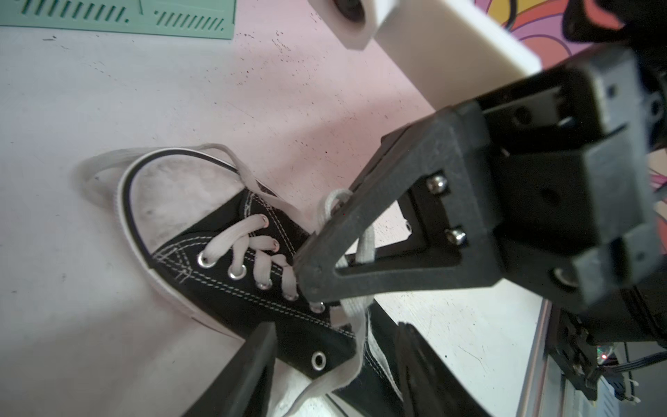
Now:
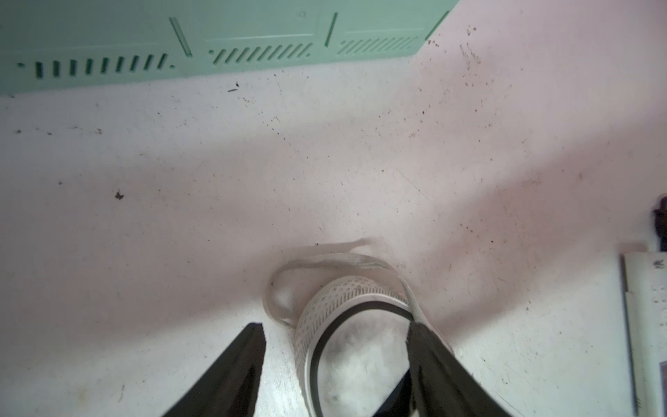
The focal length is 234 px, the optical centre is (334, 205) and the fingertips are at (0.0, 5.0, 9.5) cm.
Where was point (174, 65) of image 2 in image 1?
out of view
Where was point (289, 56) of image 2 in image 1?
[106, 18]
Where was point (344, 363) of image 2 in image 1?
[157, 184]
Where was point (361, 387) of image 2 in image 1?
[178, 203]
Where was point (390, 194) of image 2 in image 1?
[225, 118]
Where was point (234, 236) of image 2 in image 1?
[48, 139]
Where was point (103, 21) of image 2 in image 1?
out of view
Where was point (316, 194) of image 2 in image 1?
[147, 114]
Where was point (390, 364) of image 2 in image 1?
[211, 190]
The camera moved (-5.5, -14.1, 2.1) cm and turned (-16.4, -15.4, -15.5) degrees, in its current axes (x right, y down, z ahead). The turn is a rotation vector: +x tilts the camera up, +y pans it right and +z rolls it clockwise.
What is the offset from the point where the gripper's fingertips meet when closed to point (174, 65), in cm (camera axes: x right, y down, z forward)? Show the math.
Match in image 1: out of view, so can't triangulate
Depth ≈ 13.0 cm
Right of the camera ≈ -8.9 cm
Down from the camera ≈ -7.3 cm
From the fingertips = (right, down, depth) - fingertips = (-8.9, -7.3, 13.0) - (0.0, 5.0, 9.5) = (-8.9, -12.3, 3.5) cm
Would the fingertips close on that exact spot? no
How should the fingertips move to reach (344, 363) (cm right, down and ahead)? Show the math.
Match in image 1: (157, 184)
Lens distortion: small
Corrected for the turn = (157, 184) rotated by (16.4, 15.4, 15.5) degrees = (249, 84)
Parallax in y = 84 - 363 = -279 px
Pixels from centre = 84 - 205 = -121 px
Depth = (focal length × move down - pixels from centre × move ahead) / parallax = (234 × (-14.1) - (-121) × 2.1) / (-279) = (-3299.4 - (-254.1)) / (-279) = -3045.3 / (-279) = 10.9 cm
Right of the camera ≈ 0.5 cm
Down from the camera ≈ 6.9 cm
From the fingertips = (right, down, depth) - fingertips = (0.5, 6.9, 10.9) - (0.0, 5.0, 9.5) = (0.5, 1.9, 1.4) cm
Would the fingertips close on that exact spot? no
